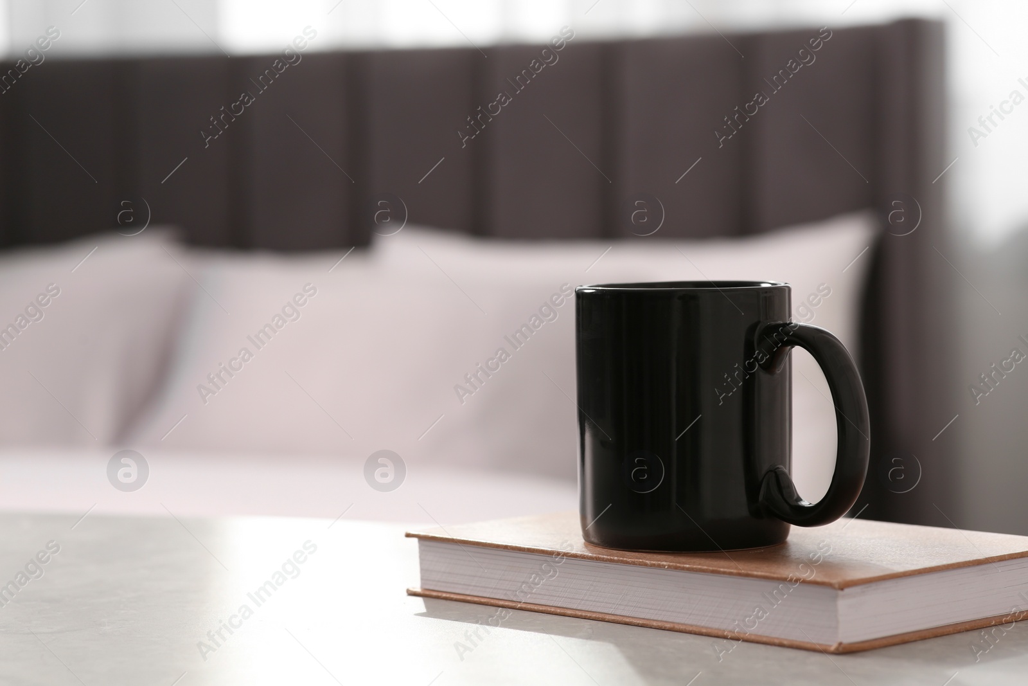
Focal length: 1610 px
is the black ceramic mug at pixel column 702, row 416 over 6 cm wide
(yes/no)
yes

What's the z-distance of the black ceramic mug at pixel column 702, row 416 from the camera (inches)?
Close to 23.3 in.

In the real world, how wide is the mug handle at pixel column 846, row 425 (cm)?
Around 4.2 cm, I'd say.

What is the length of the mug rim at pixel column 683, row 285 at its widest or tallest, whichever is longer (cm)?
around 8.3 cm

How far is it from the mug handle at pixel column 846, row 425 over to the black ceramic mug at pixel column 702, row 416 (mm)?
Roughly 52 mm in a straight line.

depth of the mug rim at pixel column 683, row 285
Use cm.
Depth: 63.2 cm.

